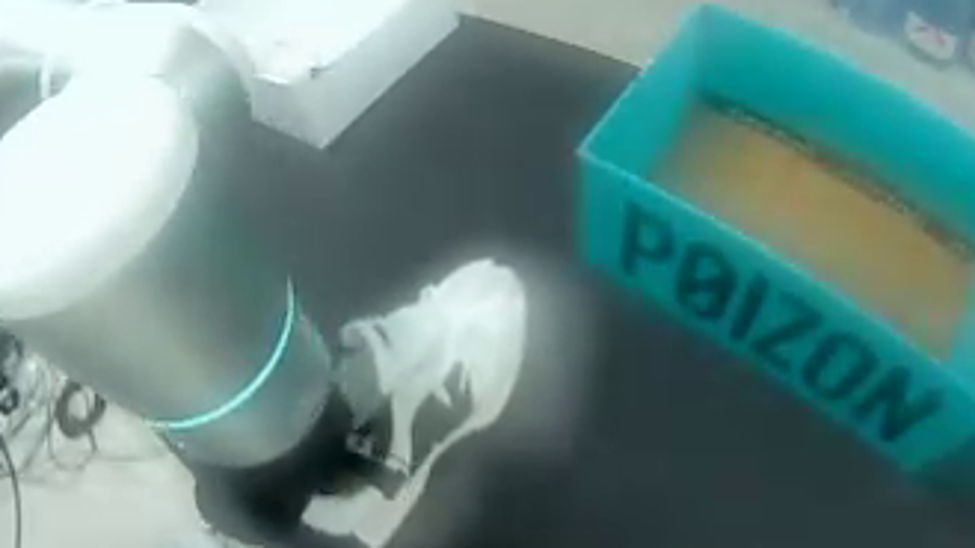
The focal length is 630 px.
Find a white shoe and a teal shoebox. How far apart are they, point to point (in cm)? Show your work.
White shoe: at (446, 351), depth ≈ 49.7 cm
Teal shoebox: at (914, 401), depth ≈ 37.0 cm
Difference in the image plane ≈ 36.7 cm
Depth difference = 49.7 - 37.0 = 12.7 cm
Total distance = √(difference in the image plane² + depth difference²) = √(36.7² + 12.7²) = 38.8 cm
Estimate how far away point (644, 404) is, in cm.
53.2
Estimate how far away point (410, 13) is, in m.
0.72
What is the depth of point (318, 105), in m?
0.70
